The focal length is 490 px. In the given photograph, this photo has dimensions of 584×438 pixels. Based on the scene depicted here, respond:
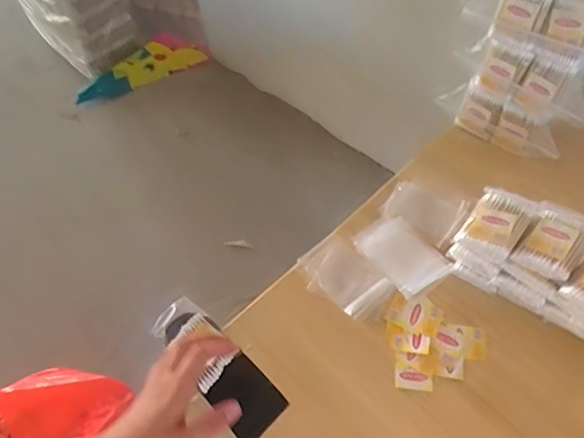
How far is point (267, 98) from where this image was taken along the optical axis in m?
1.428

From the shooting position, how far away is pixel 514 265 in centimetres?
51.5

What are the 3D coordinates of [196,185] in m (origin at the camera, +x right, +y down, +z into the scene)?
(-0.282, -0.099, 1.447)

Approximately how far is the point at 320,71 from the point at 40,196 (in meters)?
0.966

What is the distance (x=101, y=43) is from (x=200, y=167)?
17.85 inches

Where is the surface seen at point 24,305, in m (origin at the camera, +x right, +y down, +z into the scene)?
(-0.598, 0.193, 1.098)

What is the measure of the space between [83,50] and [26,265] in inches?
30.26

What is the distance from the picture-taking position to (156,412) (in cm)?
42.7

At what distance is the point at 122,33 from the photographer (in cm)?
140.3

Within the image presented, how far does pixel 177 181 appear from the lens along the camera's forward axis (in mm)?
1370

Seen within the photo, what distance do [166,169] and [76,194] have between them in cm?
50.6

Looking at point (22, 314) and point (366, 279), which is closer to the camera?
point (366, 279)

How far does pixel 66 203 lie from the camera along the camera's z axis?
853 mm

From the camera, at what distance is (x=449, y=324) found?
547mm

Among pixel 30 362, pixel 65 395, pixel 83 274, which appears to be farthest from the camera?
pixel 30 362

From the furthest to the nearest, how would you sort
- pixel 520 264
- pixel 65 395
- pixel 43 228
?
pixel 43 228 > pixel 65 395 > pixel 520 264

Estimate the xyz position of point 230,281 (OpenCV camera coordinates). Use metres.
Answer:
(-0.160, 0.163, 1.283)

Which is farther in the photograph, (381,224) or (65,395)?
(65,395)

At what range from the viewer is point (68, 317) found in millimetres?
1152

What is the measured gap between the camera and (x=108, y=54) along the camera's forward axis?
1470 millimetres

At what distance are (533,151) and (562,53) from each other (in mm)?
137

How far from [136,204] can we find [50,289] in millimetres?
334

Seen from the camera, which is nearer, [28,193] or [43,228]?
[28,193]
